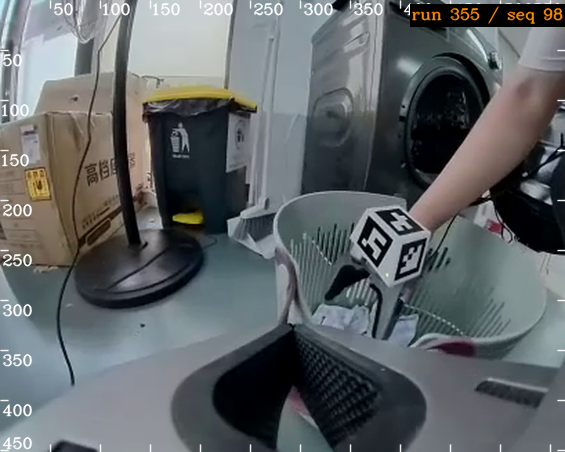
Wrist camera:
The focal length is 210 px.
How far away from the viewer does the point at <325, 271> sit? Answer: 39.4 centimeters
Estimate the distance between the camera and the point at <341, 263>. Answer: 35.8 centimeters
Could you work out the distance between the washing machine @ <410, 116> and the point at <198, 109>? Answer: 60.7 centimeters
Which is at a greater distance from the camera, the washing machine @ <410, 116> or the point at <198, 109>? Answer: The point at <198, 109>
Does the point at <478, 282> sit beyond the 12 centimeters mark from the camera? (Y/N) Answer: Y
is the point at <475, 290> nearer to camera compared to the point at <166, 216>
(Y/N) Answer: Y
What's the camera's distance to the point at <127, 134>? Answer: 78.7 centimeters
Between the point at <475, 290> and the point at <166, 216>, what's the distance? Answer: 99.5 centimeters
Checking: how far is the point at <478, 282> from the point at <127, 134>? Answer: 126.2 centimeters
